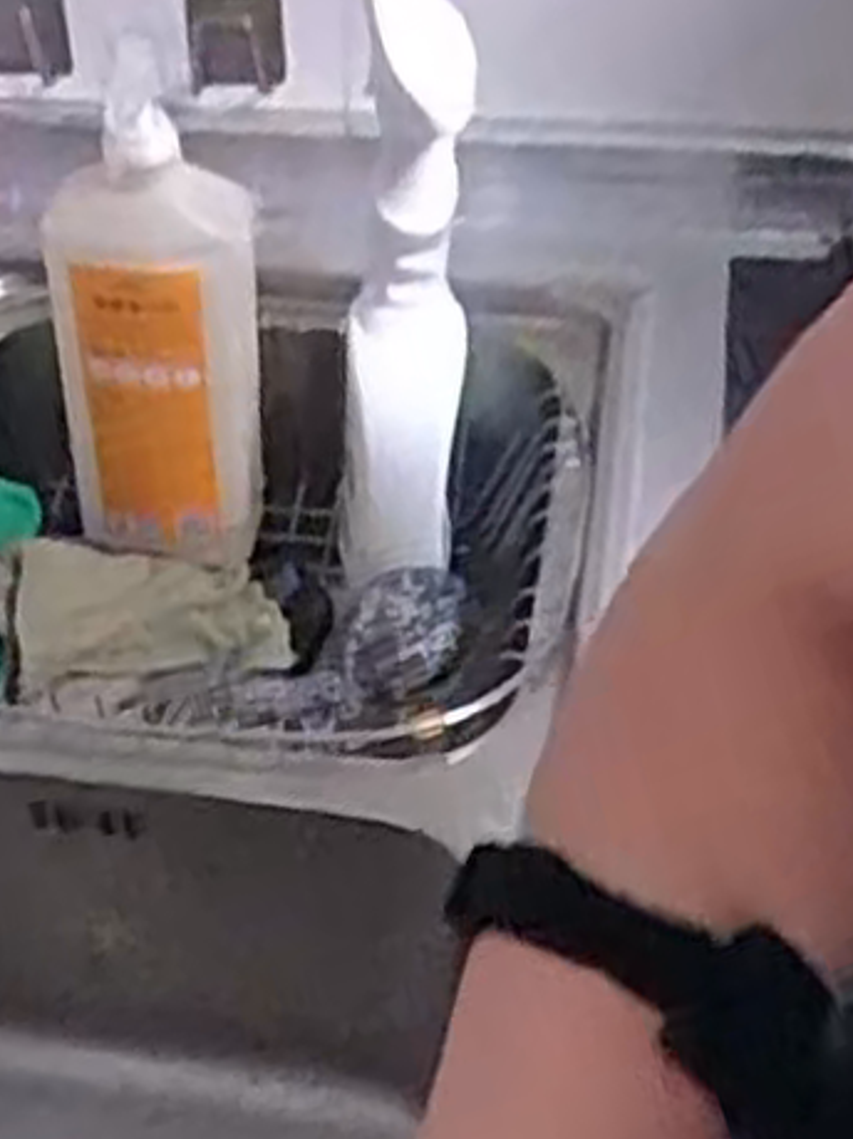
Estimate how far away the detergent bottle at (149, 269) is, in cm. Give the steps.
Opposite edges: (139, 38), (162, 553)
Actual span ≈ 21.3 cm
Span in pixels = √((162 − 139)² + (553 − 38)²) = 516 px
Focal length ≈ 1770 px
Depth = focal length × actual span ÷ span in pixels = 1770 × 21.3 ÷ 516 = 73.1 cm
